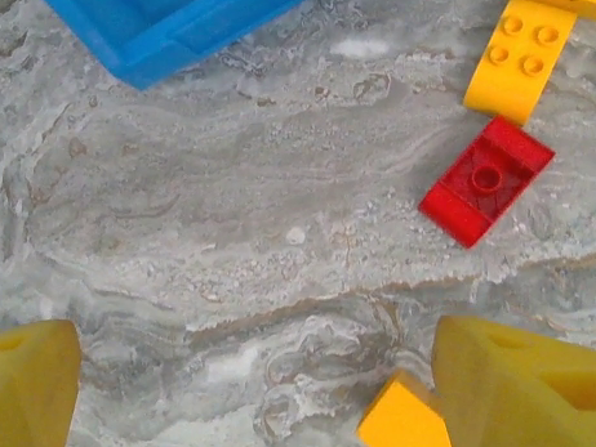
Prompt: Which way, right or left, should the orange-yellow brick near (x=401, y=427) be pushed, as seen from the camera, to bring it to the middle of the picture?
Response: left

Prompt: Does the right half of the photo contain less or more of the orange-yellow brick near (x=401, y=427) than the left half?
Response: more

